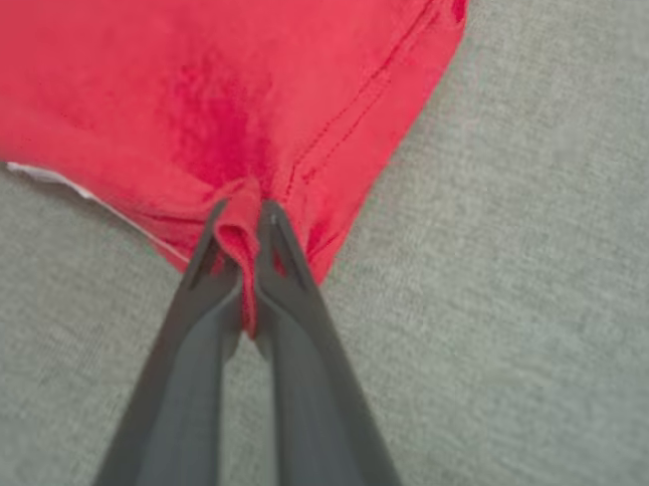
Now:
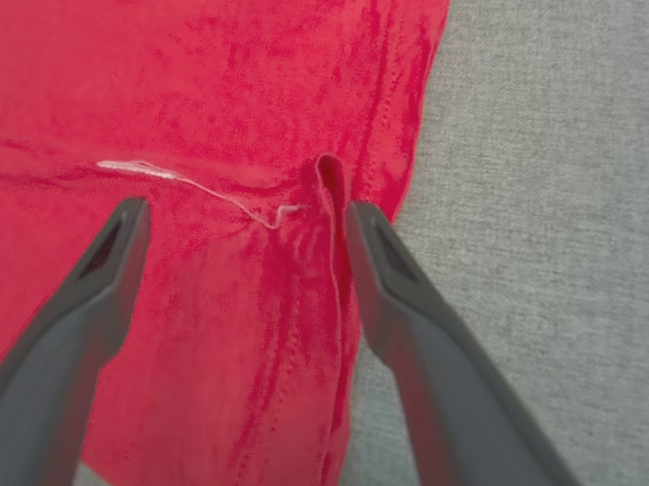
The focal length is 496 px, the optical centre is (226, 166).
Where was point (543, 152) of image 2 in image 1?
[642, 176]
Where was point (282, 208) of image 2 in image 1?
moved
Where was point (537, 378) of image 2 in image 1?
[599, 375]
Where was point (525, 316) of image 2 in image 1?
[599, 319]
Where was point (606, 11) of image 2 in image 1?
out of view
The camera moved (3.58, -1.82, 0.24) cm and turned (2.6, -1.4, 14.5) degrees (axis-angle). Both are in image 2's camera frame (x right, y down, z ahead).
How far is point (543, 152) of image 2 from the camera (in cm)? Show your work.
Match in image 1: (642, 176)
Lens distortion: too large to triangulate
Estimated depth: about 14.1 cm
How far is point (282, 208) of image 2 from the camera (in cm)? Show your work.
Match in image 1: it moved, so can't triangulate
Estimated depth: about 14.8 cm
